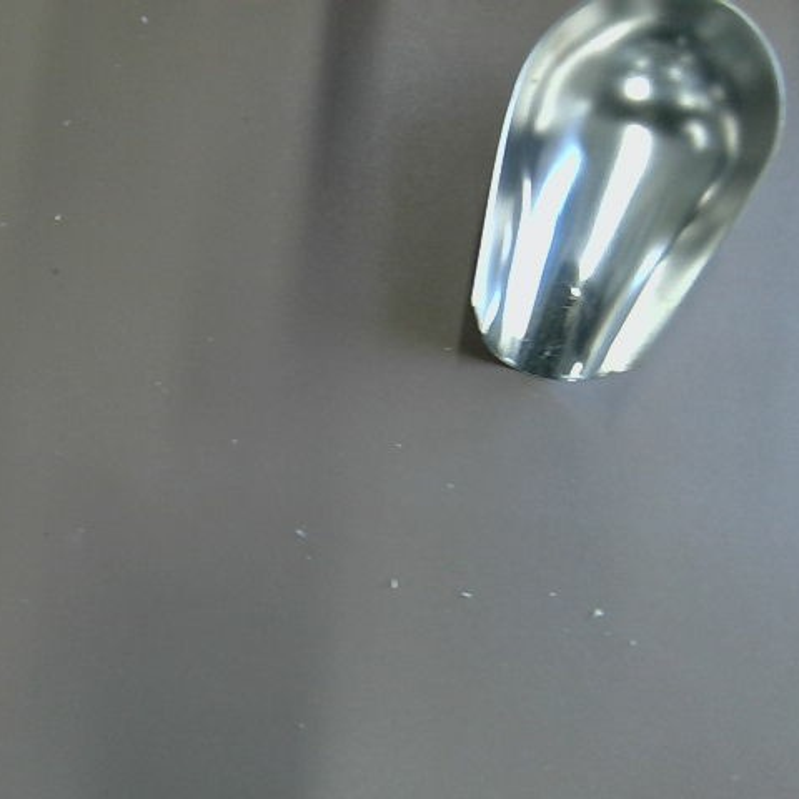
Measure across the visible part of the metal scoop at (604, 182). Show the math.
Actual size ≈ 9.1 cm
Opposite edges: (498, 159), (737, 211)
Apparent size = √((737 - 498)² + (211 - 159)²) = 245 px
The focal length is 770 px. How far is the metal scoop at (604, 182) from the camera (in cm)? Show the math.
Depth = focal length · actual size / apparent size = 770 · 9.1 / 245 = 28.6 cm
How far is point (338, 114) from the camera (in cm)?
32.8
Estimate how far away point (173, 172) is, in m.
0.328
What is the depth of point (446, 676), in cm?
30.3
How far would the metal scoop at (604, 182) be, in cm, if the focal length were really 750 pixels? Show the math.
Depth = focal length · actual size / apparent size = 750 · 9.1 / 245 = 27.9 cm
